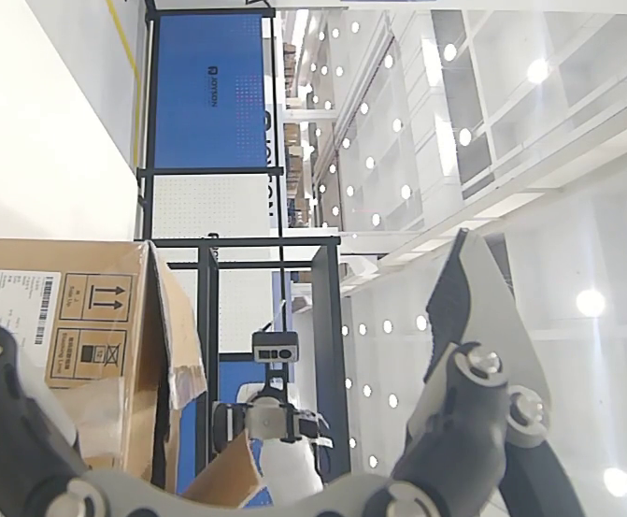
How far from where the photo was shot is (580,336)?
16.301 ft

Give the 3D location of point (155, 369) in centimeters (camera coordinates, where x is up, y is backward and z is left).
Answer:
(-8.5, -33.2, 11.8)

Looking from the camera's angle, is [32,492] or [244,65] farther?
[244,65]

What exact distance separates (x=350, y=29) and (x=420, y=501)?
6.218 meters

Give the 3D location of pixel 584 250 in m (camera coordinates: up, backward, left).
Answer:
(0.097, -5.012, -2.769)

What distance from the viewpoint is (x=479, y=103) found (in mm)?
5267

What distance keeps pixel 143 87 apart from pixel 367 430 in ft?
17.696

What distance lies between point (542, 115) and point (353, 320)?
3665 mm

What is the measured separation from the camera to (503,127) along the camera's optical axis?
5.132 meters

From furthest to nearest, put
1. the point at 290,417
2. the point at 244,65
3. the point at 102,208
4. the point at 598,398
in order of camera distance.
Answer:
the point at 598,398
the point at 244,65
the point at 102,208
the point at 290,417

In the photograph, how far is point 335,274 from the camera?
115.2cm

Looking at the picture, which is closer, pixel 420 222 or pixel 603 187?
pixel 603 187

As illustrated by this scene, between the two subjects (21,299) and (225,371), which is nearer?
(21,299)

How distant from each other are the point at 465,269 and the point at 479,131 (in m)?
5.664

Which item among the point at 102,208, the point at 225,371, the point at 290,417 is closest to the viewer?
the point at 290,417

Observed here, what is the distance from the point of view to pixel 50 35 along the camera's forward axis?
5.722 ft

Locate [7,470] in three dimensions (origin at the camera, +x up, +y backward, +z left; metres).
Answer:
(-0.032, -0.061, 0.045)

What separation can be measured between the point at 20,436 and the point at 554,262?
18.987 feet

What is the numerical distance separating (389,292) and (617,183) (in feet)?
9.439

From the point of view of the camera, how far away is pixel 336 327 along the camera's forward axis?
114.2cm

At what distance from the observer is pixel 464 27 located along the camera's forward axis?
5.047 m

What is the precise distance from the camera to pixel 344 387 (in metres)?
1.123

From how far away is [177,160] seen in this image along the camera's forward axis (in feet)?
11.093
